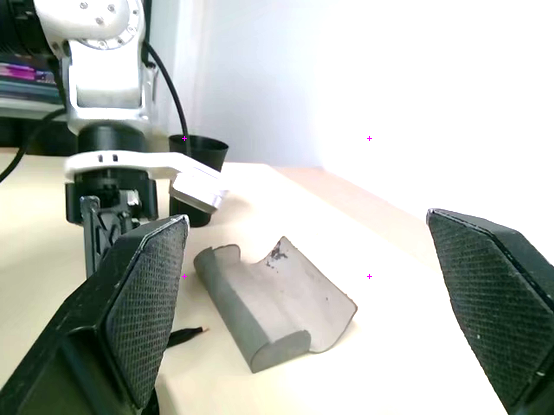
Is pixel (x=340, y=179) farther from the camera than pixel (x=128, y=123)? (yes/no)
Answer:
Yes
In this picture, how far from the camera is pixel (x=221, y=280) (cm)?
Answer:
Its depth is about 32.5 centimetres.
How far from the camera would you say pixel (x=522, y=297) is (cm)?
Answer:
Somewhere near 6.3 centimetres.
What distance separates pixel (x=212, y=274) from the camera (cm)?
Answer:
Maybe 33.8 centimetres.
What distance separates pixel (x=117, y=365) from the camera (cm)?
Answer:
That's 6.1 centimetres.
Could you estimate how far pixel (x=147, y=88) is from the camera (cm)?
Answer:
Approximately 26.4 centimetres.
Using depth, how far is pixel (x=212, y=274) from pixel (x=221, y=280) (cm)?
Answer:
I get 1.7 centimetres.
